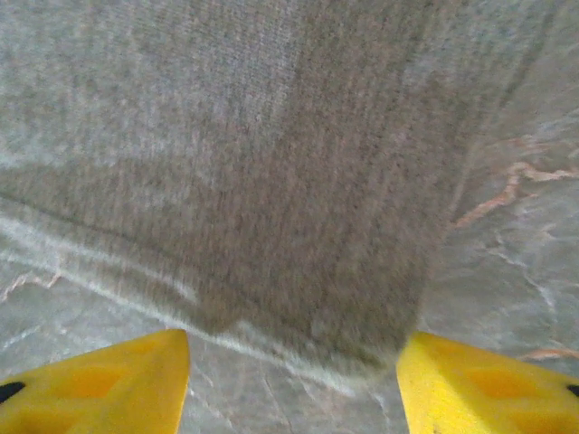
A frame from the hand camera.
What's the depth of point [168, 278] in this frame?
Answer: That's 9.9cm.
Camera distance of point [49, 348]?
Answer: It's roughly 12.2cm from the lens.
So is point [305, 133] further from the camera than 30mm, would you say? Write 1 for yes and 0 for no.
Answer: 1
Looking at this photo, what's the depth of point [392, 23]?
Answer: It's roughly 7.3cm from the lens.
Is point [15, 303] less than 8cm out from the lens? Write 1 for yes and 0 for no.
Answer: 0
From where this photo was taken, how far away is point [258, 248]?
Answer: Somewhere near 9.5cm.
